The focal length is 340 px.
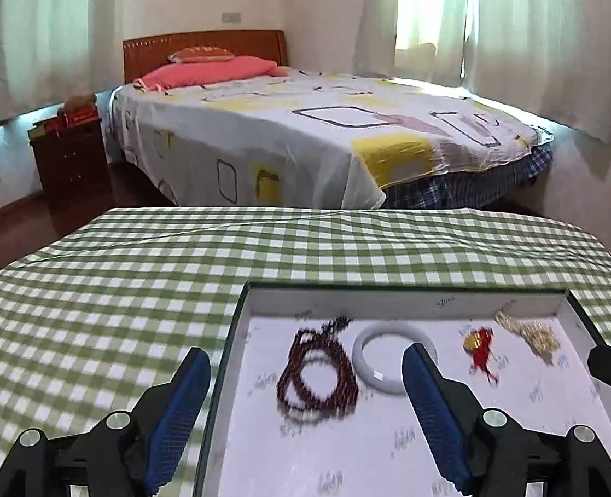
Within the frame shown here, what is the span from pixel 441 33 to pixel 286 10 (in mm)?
1536

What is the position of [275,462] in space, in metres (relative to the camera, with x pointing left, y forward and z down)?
(0.019, 0.180, 0.134)

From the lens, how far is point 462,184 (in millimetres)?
789

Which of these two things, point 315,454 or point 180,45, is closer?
point 315,454

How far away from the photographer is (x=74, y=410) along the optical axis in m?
0.19

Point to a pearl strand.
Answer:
(532, 335)

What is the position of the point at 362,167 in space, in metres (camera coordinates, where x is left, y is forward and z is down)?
(-0.091, 0.522, -0.130)

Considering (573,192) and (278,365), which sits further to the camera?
(573,192)

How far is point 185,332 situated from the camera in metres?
0.28

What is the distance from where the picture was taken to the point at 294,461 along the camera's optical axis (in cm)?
18.1

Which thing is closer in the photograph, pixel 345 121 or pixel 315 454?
pixel 315 454

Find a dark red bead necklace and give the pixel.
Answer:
[316,382]

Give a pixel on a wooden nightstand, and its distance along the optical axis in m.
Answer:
[70,163], 1.566 m

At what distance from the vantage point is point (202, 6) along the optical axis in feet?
6.45

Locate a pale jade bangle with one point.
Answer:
[390, 357]

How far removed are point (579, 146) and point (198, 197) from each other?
1745 millimetres

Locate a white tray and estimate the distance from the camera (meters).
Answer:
[576,316], 0.253 meters

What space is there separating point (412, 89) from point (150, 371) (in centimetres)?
176.5

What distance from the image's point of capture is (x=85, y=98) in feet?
5.07

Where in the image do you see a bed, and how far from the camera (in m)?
(330, 141), 0.555 m

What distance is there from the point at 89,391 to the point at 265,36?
286.2 centimetres

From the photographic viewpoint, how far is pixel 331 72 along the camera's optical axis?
2272 mm

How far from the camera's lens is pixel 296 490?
6.46 inches
